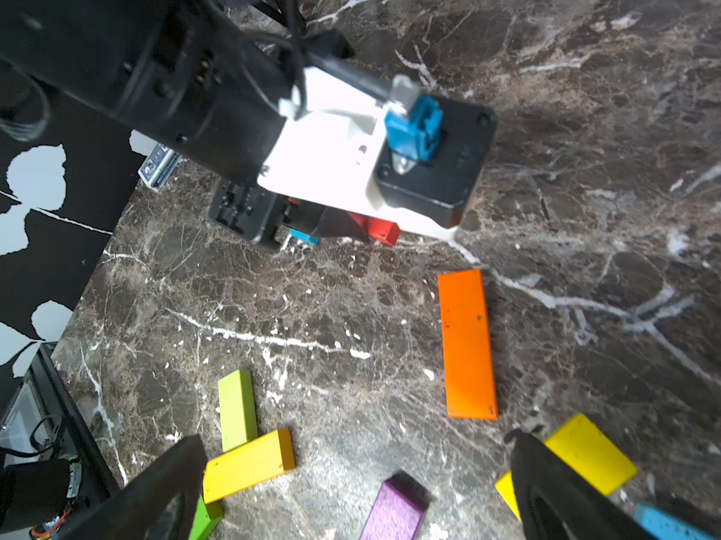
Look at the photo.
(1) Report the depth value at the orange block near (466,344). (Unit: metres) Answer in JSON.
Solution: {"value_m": 0.199}
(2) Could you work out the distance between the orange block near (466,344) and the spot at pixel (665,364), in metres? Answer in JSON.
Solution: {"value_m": 0.099}
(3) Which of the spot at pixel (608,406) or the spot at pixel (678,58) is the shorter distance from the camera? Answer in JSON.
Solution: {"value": "spot at pixel (608,406)"}
